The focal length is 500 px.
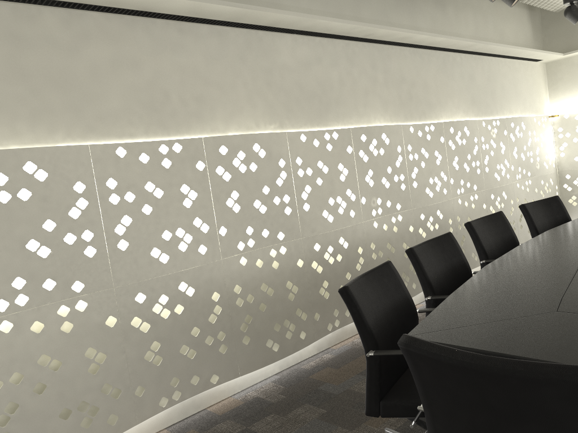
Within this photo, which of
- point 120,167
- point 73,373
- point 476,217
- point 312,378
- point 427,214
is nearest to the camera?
point 73,373

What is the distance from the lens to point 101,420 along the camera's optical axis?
2.20 metres

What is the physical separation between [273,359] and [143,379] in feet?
2.55

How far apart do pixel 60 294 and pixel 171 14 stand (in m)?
1.44

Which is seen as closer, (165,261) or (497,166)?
(165,261)

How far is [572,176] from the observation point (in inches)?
225

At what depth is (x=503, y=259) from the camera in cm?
216

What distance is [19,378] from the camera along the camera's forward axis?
205cm

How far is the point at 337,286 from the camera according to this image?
3.26m

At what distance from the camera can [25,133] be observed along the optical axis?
2.10m

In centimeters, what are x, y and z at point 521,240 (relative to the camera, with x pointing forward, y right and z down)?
(511, 238, 25)

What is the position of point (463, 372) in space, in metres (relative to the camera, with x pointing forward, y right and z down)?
(0.99, 0.34, 0.31)

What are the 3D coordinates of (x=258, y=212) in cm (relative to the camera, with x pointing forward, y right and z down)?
(286, -17, -2)

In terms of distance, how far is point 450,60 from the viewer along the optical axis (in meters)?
4.43

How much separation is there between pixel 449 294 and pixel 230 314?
1.13 metres

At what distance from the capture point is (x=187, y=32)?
8.68ft

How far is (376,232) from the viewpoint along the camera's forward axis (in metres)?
3.56

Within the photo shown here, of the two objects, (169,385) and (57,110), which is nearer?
(57,110)

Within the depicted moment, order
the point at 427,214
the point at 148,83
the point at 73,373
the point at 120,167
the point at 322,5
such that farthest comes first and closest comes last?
the point at 427,214 > the point at 322,5 > the point at 148,83 > the point at 120,167 > the point at 73,373

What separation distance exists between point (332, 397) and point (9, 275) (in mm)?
1598

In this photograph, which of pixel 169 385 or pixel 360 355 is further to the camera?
pixel 360 355

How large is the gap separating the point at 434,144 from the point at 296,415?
101 inches

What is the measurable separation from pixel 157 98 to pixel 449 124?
267 centimetres
